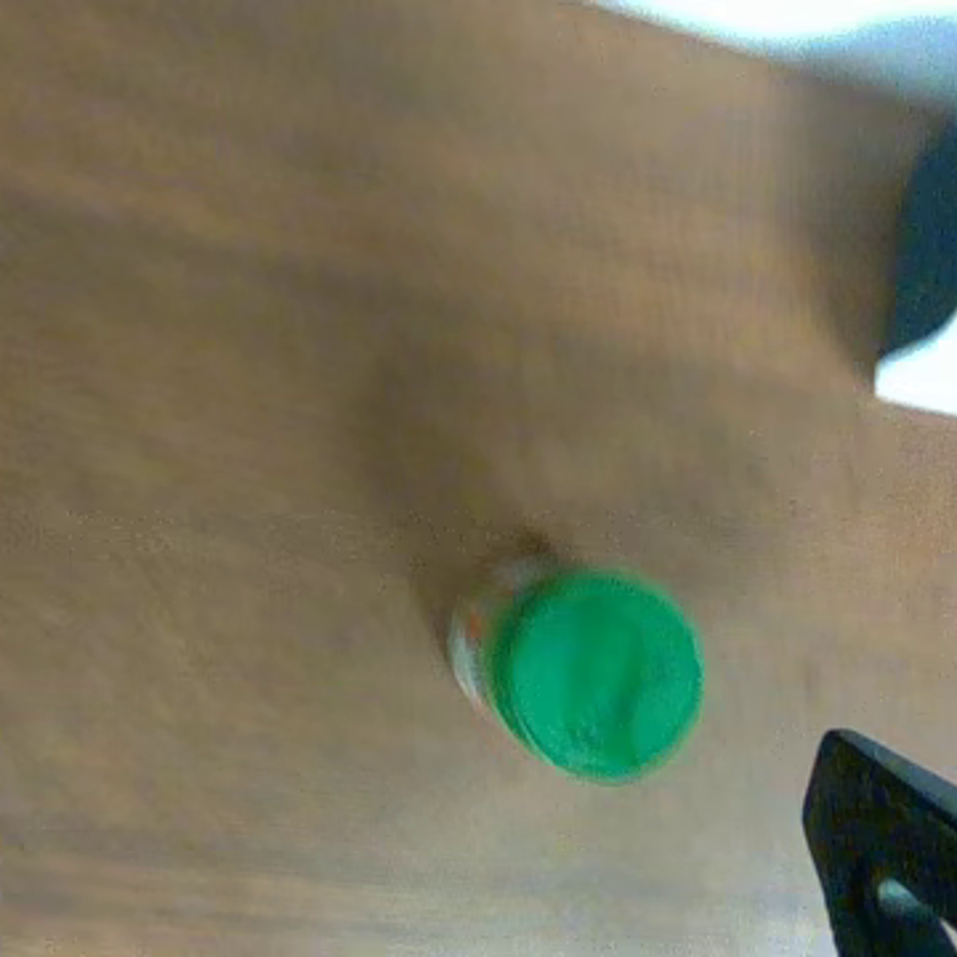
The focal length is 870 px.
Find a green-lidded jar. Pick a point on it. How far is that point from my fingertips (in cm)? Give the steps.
Where the fingertips would meet: at (378, 784), depth ≈ 9.5 cm
Green-lidded jar: at (578, 665), depth ≈ 27.2 cm
Ahead = object depth - fingertip depth = 27.2 - 9.5 = 17.7 cm
Right of the fingertips ≈ 6.1 cm
Down from the fingertips ≈ 2.5 cm
Distance = sqrt(ahead^2 + right^2 + down^2) = sqrt(17.7^2 + 6.1^2 + 2.5^2) = 18.9 cm
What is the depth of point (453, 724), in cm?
35.0
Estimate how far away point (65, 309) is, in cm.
33.1
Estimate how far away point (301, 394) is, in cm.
34.5
